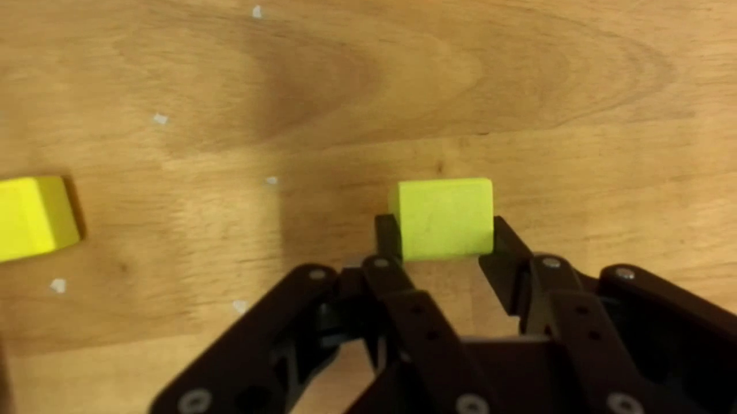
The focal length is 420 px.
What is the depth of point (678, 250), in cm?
21.5
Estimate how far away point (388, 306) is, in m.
0.097
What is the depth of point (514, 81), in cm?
19.1
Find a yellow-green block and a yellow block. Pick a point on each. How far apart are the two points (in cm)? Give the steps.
Yellow-green block: pixel (441, 209), depth ≈ 15.3 cm
Yellow block: pixel (39, 230), depth ≈ 15.2 cm
Difference in the image plane ≈ 14.5 cm
Depth difference = 15.3 - 15.2 = 0.1 cm
Distance = sqrt(difference in the image plane^2 + depth difference^2) = sqrt(14.5^2 + 0.1^2) = 14.5 cm
